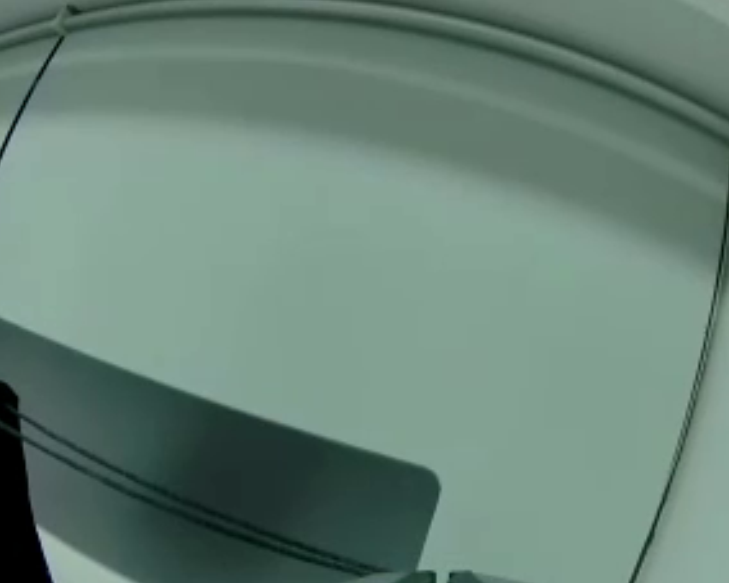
The spot at pixel x=560, y=401 and the spot at pixel x=245, y=78: which of them is farther from the lens? Answer in a sentence. Of the spot at pixel x=560, y=401 and the spot at pixel x=245, y=78, the one sitting further away is the spot at pixel x=245, y=78.
I need to know which of the spot at pixel x=250, y=168 and the spot at pixel x=586, y=463 is farther from the camera. Answer in a sentence. Comparing the spot at pixel x=250, y=168 with the spot at pixel x=586, y=463, the object at greater depth is the spot at pixel x=250, y=168.
Taking 0.4 metres as the threshold, is the spot at pixel x=514, y=134 beyond it from the camera? (Y/N) Y
how far the spot at pixel x=250, y=168 from the spot at pixel x=535, y=217
Answer in a sentence. The vector from the spot at pixel x=250, y=168 to the spot at pixel x=535, y=217 has a length of 0.515 metres.
How far do you reckon the spot at pixel x=473, y=245 is from the spot at pixel x=245, y=78? Answer in a sentence. The direct distance between the spot at pixel x=473, y=245 and the spot at pixel x=245, y=78 works out to 0.582 metres.
From where this photo was taken, how far away is the spot at pixel x=473, y=245? Answer in a sentence. The picture puts the spot at pixel x=473, y=245 at a depth of 0.632 metres.
